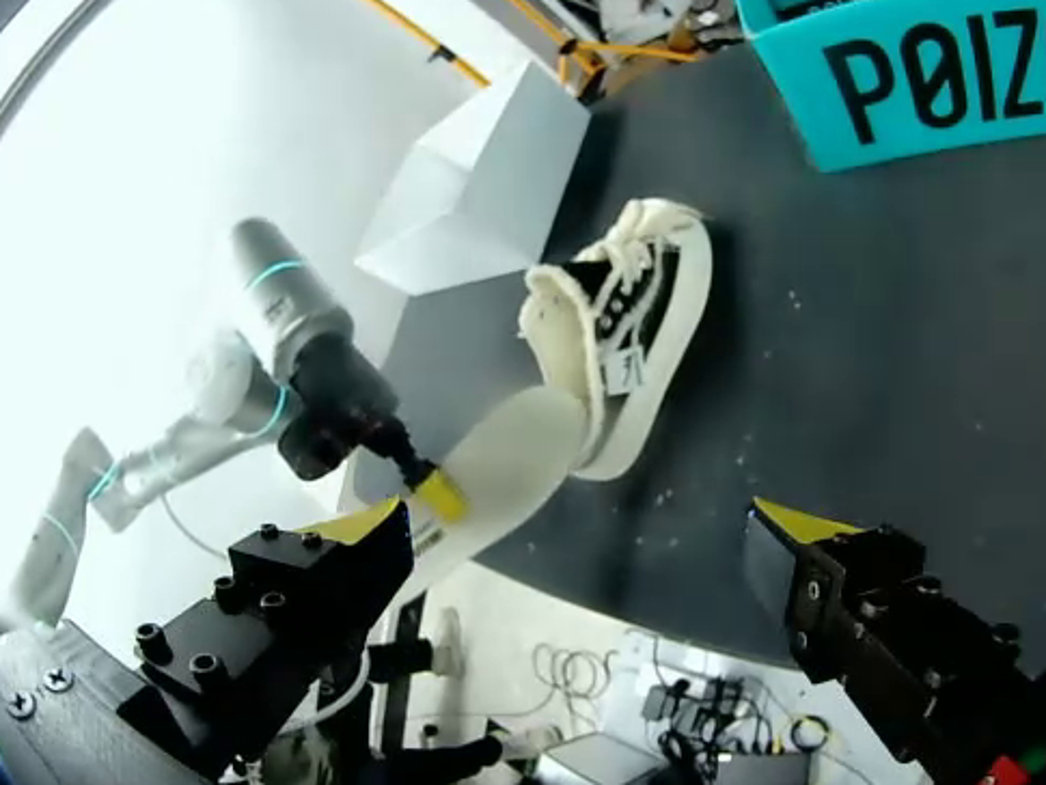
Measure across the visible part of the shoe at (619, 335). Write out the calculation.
Physical size ≈ 13.7 cm
Opposite edges: (529, 295), (678, 362)
Size in the image = sqrt((678 - 529)^2 + (362 - 295)^2) = 163 px
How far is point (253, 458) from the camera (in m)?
1.236
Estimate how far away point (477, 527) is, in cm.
32.0
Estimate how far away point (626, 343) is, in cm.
34.6
